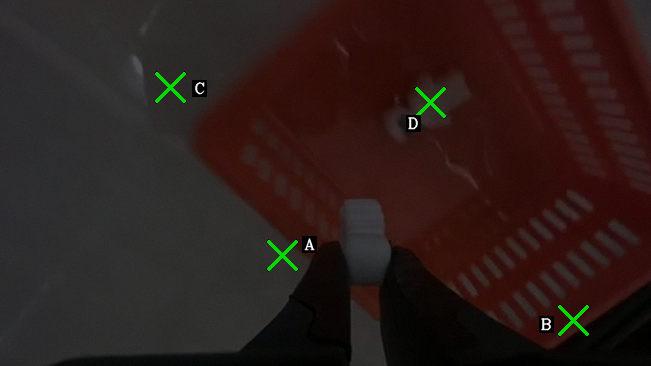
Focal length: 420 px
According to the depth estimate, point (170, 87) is 6 in from the camera.
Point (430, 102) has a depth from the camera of 6 in.
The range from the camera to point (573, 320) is 6 in.
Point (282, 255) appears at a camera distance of 8 in.
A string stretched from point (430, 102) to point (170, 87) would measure 4 in.
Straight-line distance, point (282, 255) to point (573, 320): 5 in.
